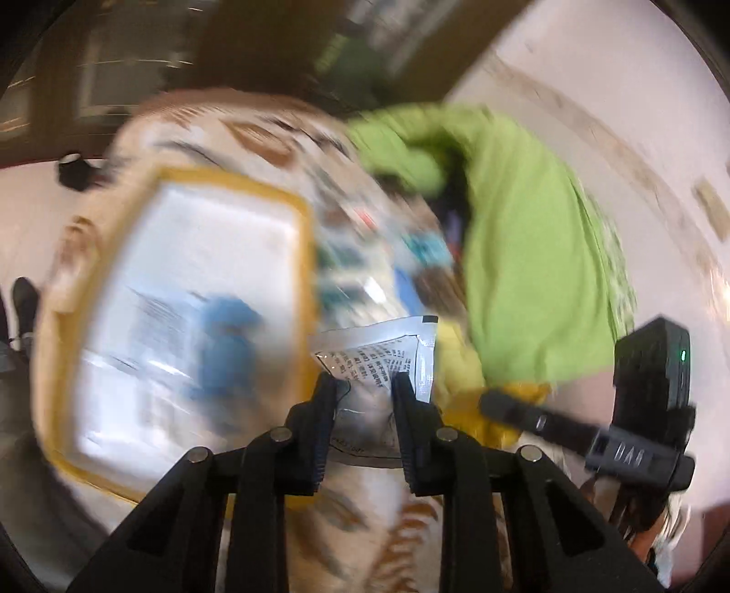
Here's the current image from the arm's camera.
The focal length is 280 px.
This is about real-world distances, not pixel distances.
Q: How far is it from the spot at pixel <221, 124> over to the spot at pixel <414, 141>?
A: Around 16.2 inches
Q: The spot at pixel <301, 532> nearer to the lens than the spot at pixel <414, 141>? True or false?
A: True
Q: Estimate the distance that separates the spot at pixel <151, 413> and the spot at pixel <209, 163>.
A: Around 12.6 inches
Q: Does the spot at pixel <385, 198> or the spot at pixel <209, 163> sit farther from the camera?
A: The spot at pixel <385, 198>
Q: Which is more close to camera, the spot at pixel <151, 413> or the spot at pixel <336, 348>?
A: The spot at pixel <336, 348>
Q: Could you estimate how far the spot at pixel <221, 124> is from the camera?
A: Around 14.1 inches
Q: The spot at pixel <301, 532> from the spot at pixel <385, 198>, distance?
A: Around 19.4 inches
